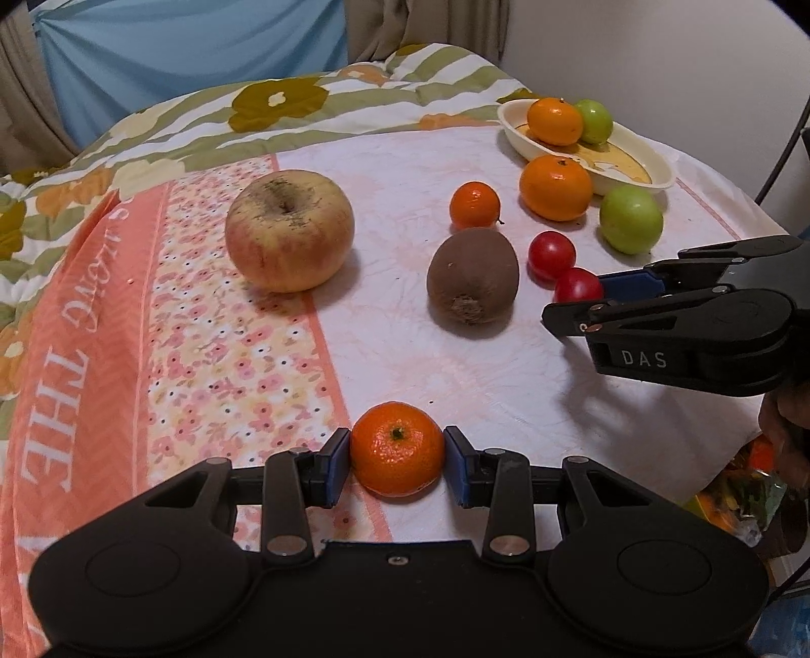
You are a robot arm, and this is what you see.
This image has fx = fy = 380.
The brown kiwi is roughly 4.9 centimeters across.
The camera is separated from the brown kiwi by 18.3 centimeters.
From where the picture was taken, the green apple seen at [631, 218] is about 21.8 centimeters away.
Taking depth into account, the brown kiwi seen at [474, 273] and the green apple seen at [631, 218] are 14.2 centimeters apart.
